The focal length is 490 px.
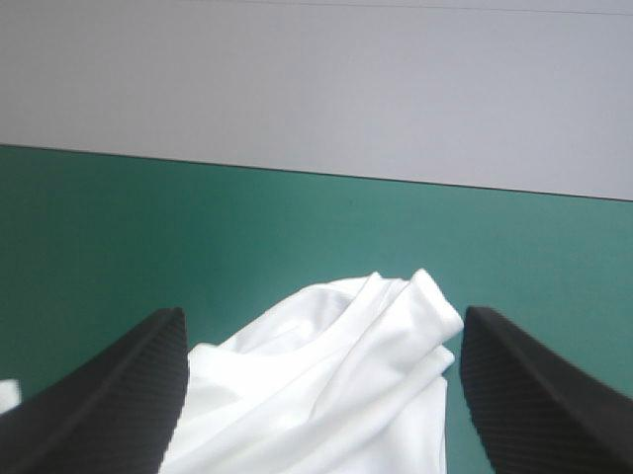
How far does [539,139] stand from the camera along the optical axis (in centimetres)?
46.4

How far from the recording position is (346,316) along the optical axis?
0.346 metres

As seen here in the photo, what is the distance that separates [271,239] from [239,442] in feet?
0.529

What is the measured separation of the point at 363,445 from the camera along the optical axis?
30.6 centimetres

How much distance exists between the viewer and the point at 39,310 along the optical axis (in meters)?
0.381

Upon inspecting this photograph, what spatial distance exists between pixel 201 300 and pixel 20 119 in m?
0.308

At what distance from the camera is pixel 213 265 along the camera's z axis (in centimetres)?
39.7

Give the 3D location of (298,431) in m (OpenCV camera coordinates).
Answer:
(-0.011, 0.133, 0.301)

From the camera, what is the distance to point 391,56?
21.73 inches

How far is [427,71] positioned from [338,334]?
0.324 m

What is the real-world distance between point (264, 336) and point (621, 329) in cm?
25.3

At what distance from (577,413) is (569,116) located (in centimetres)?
47.4

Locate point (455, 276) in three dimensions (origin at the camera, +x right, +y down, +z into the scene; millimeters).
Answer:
(108, 49, 379)

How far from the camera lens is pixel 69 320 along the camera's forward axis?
14.74 inches

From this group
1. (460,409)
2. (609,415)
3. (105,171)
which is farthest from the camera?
(105,171)

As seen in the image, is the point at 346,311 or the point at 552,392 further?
the point at 346,311

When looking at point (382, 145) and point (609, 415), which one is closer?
point (609, 415)

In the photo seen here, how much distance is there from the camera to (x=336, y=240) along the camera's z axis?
405 millimetres

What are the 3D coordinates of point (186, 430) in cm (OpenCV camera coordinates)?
(-8.1, 13.7, 31.1)

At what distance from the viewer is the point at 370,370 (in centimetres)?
32.8

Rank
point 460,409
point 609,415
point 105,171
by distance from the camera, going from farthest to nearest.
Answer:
point 105,171 > point 460,409 > point 609,415

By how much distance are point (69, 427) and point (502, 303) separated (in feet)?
1.126
